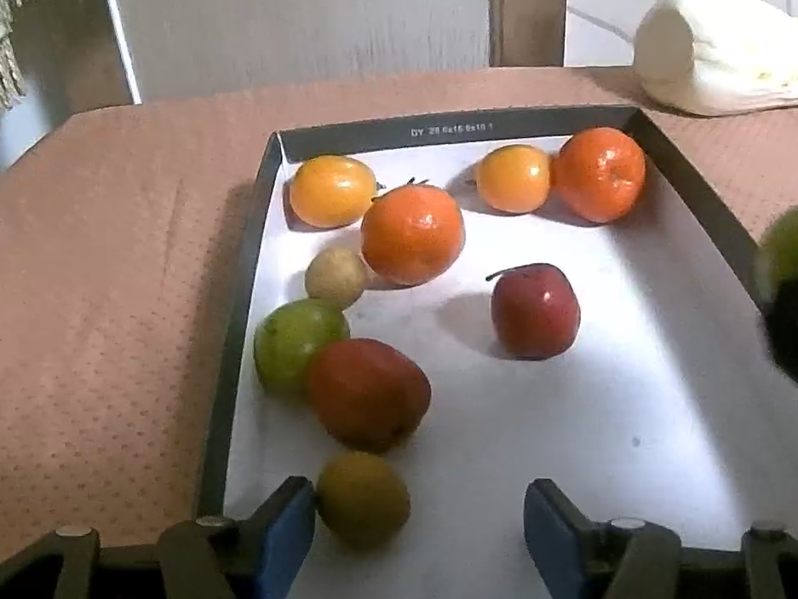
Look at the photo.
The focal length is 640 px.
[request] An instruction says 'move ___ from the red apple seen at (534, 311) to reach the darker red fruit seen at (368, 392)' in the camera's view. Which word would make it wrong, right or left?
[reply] right
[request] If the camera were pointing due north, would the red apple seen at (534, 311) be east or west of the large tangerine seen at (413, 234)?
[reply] east
